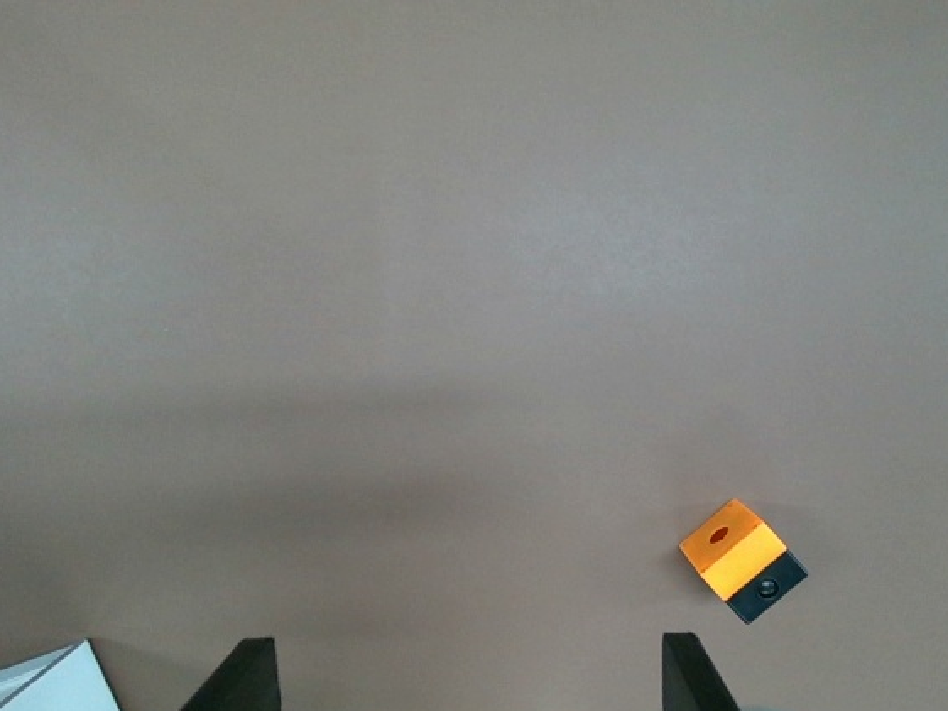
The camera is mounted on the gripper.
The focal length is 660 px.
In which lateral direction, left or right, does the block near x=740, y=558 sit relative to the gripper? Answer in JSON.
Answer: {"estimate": "right"}
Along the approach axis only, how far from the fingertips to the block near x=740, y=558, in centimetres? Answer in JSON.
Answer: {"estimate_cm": 37.6}
